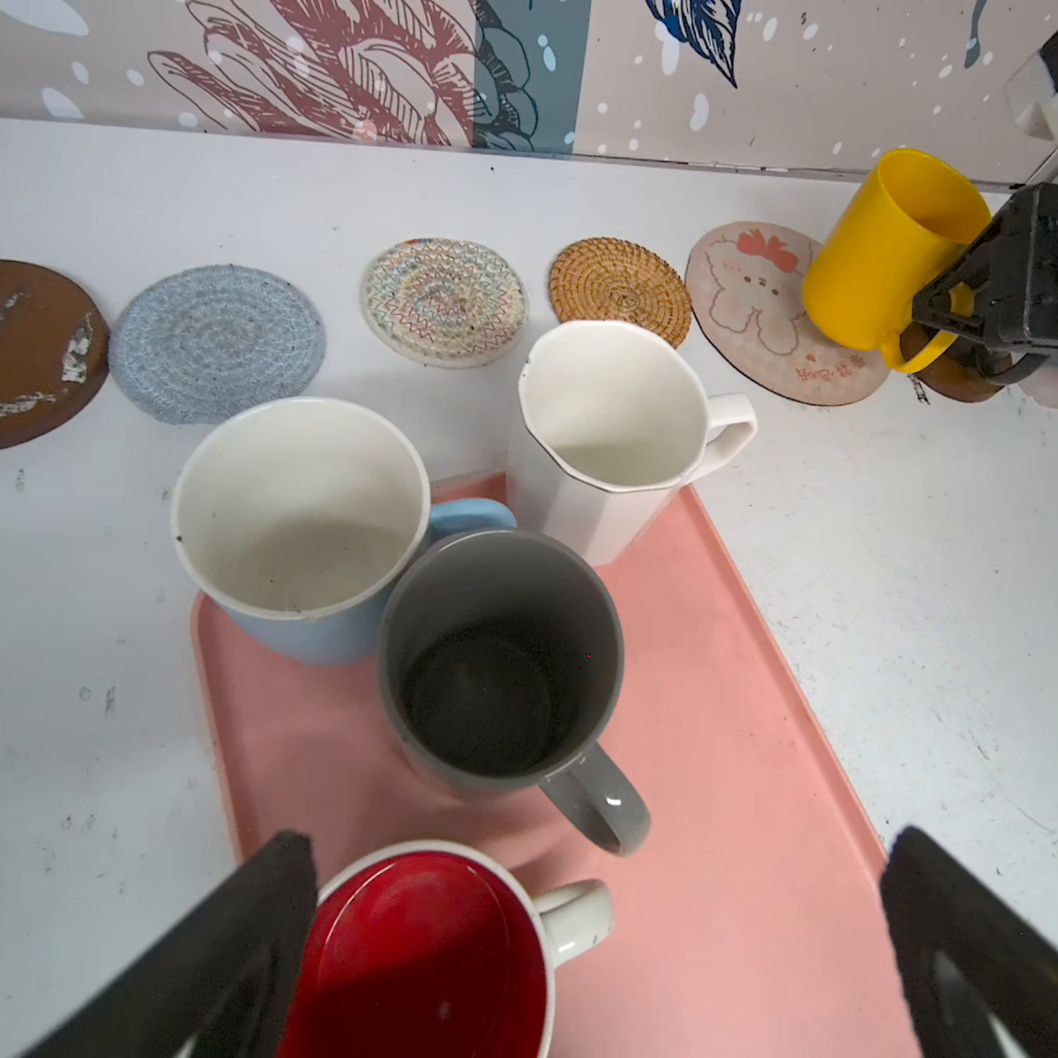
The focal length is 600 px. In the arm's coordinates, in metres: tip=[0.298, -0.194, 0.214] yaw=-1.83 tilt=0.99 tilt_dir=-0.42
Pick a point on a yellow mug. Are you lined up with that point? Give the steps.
Yellow mug: at (907, 222)
Spot straight below the gripper: (501, 865)
Error right in the image ≈ 0.212 m
Error up in the image ≈ 0.308 m
Image right, in the arm's axes = (cos(yaw), sin(yaw)) = (cos(-1.83), sin(-1.83)) = (-0.256, -0.967)
Image up, in the arm's axes = (-sin(yaw), cos(yaw)) = (0.967, -0.256)
Move = error right × image right + error up × image up = 0.212 × (-0.256, -0.967) + 0.308 × (0.967, -0.256) = (0.244, -0.284) m
Target = tip + move = (0.298, -0.194) + (0.244, -0.284) = (0.542, -0.478) m
Distance to move = √(0.244² + (-0.284)²) = 0.374 m
Lined up (within 0.02 m)? 0.374 ≥ 0.02, so no
